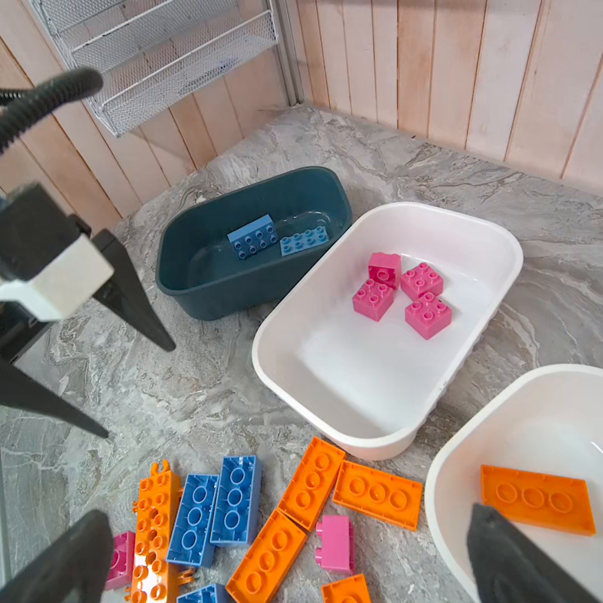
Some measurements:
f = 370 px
Compare the white rounded plastic tub located at <360, 375> and the dark teal container located at <214, 284>: which one is closer to the gripper's fingertips?
the white rounded plastic tub

Tell me, which is farther from the gripper's fingertips: the orange lego located at <541, 500> or the pink lego located at <334, 556>?
the orange lego

